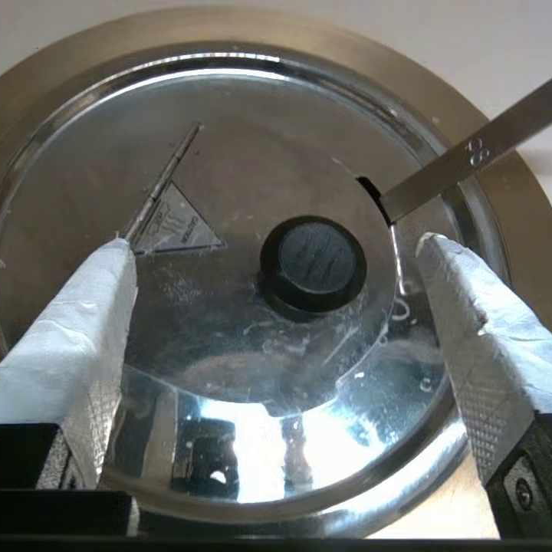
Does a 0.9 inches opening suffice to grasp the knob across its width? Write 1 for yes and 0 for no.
0
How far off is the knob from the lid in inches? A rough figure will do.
3 inches
